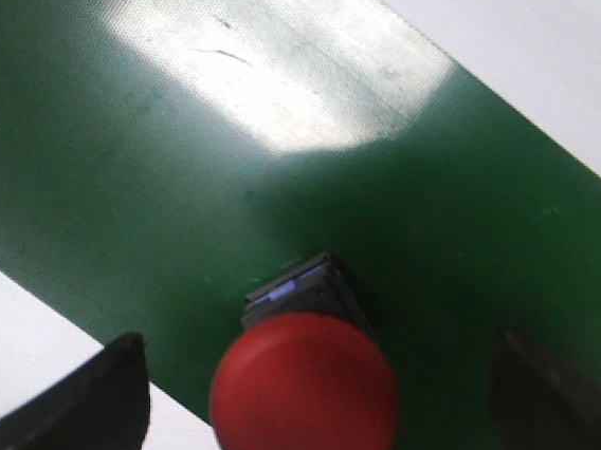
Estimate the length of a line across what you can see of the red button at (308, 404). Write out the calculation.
Physical size ≈ 4.1 cm
Edges: (211, 404), (398, 404)
Apparent size = 398 - 211 = 187 px
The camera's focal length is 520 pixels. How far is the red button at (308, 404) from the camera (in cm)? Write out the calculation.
Distance from the camera = focal length · physical size / apparent size = 520 · 4.1 / 187 = 11.4 cm
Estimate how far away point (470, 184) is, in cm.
17.1
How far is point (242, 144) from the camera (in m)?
0.174
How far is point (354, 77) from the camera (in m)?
0.170
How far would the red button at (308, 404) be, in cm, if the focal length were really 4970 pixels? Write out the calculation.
Distance from the camera = focal length · physical size / apparent size = 4970 · 4.1 / 187 = 109.0 cm
